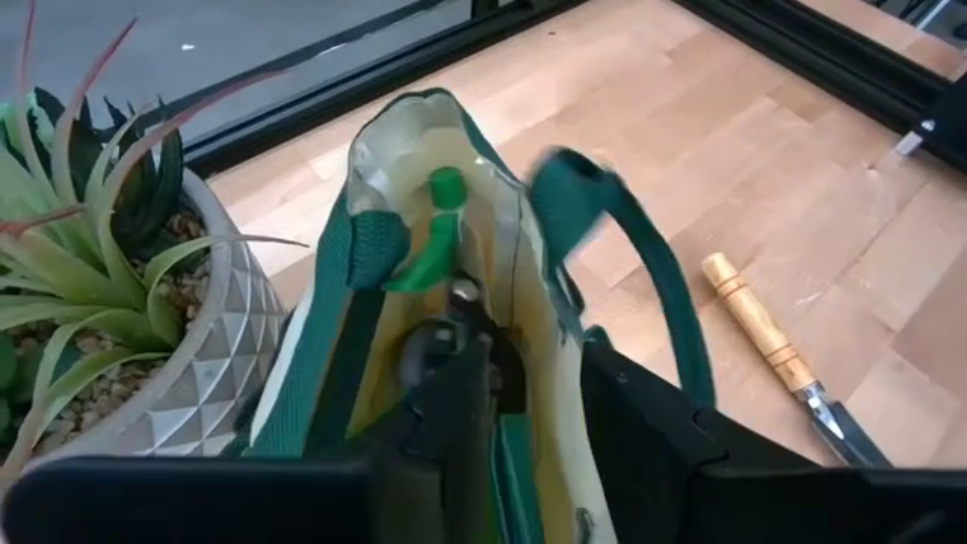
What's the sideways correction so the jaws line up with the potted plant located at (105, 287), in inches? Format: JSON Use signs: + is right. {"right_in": -4}
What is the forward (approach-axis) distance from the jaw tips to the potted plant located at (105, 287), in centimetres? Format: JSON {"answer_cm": 2}
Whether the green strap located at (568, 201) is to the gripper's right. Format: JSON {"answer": true}
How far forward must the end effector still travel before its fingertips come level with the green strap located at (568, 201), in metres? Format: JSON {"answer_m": 0.05}
